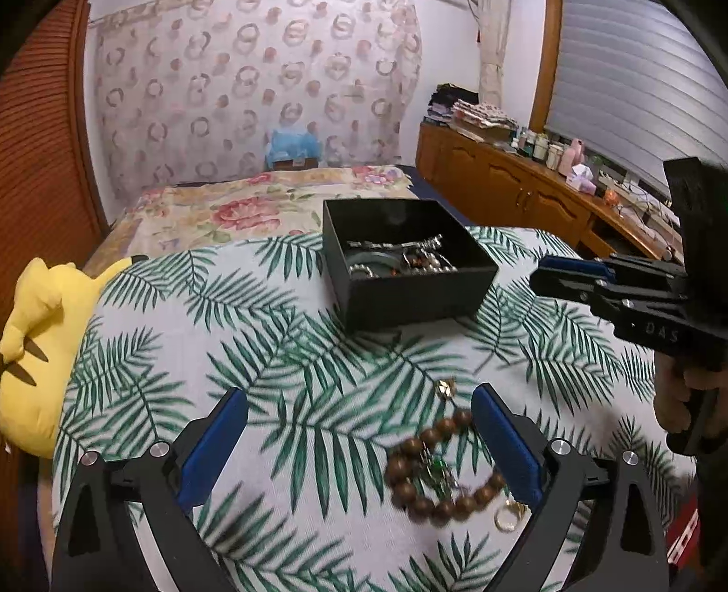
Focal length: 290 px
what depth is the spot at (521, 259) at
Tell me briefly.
Roughly 34.4 centimeters.
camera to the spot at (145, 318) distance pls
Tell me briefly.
Roughly 21.3 centimeters from the viewpoint.
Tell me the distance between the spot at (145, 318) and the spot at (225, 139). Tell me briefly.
About 187.7 centimeters apart.
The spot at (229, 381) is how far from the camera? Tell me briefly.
18.3 centimeters or so.
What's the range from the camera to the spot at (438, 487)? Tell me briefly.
14.3 centimeters.
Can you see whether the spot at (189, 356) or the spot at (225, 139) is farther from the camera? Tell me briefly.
The spot at (225, 139) lies farther out.
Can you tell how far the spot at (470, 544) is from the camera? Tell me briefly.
About 11.4 centimeters.
